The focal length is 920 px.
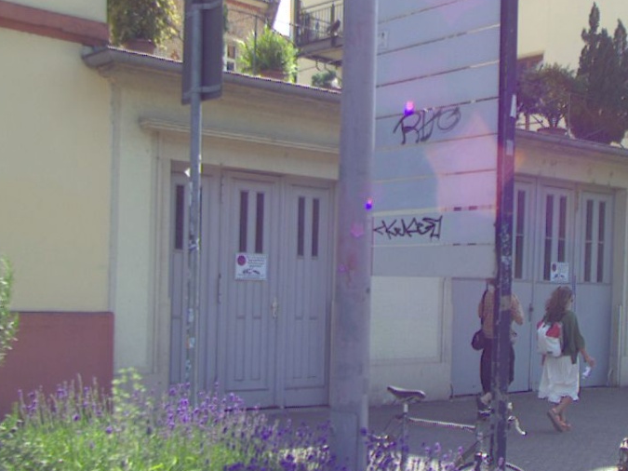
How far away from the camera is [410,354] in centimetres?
1220

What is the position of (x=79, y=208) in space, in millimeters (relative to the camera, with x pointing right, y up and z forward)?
(-2409, 262, 9532)

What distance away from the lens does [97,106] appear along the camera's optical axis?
31.8 ft

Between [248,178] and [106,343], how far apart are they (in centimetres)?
267

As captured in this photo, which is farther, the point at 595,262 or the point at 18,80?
the point at 595,262

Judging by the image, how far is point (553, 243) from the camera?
14.2 meters

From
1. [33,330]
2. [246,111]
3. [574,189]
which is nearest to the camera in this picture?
[33,330]

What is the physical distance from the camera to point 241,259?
1095 centimetres

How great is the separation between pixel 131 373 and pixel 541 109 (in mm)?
8268

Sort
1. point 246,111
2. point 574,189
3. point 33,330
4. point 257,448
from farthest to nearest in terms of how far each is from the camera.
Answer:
point 574,189 → point 246,111 → point 33,330 → point 257,448

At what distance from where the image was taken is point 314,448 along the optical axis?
28.1 feet

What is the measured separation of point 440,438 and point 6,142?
5125mm

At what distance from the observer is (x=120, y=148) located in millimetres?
9617

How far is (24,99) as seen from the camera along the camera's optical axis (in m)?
9.19

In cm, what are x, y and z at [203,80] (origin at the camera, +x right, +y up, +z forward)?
(-65, 86, 546)

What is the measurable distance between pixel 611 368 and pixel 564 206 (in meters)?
2.77

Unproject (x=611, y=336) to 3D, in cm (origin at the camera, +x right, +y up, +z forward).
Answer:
(489, -161, 1508)

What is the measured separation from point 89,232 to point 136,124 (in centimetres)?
122

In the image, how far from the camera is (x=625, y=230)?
1508 cm

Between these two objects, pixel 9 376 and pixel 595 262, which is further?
pixel 595 262

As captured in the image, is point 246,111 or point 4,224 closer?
point 4,224

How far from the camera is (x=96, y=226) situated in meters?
9.63

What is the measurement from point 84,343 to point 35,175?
1699mm
